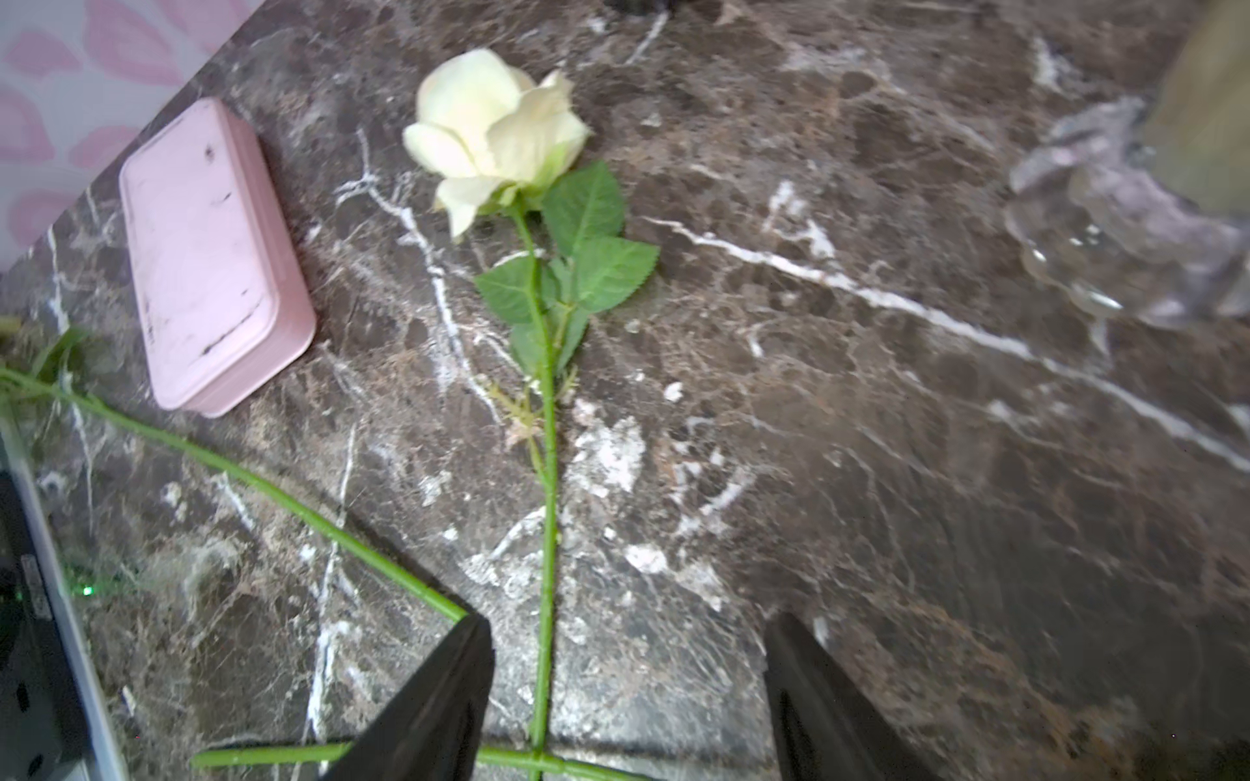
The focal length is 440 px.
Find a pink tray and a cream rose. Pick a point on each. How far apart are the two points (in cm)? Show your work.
Pink tray: at (228, 321), depth ≈ 23.6 cm
Cream rose: at (497, 134), depth ≈ 19.9 cm
Difference across the image ≈ 17.2 cm
Depth difference = 23.6 - 19.9 = 3.7 cm
Straight-line distance = √(difference across the image² + depth difference²) = √(17.2² + 3.7²) = 17.6 cm
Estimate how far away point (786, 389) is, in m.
0.191
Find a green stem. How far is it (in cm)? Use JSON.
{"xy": [132, 424], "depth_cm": 27.0}
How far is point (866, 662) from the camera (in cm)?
16.0
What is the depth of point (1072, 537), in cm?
15.6
